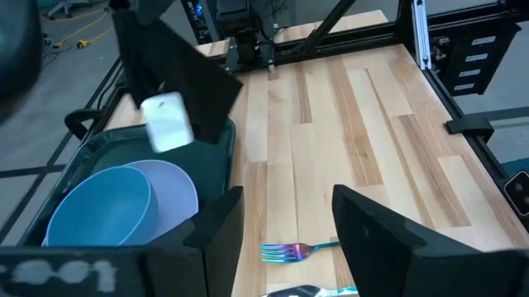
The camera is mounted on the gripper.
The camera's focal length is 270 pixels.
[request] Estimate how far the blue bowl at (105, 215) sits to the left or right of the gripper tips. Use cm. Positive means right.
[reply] -26.9
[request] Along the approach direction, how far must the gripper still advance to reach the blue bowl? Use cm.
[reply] 26.7
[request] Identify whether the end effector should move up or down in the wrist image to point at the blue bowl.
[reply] down
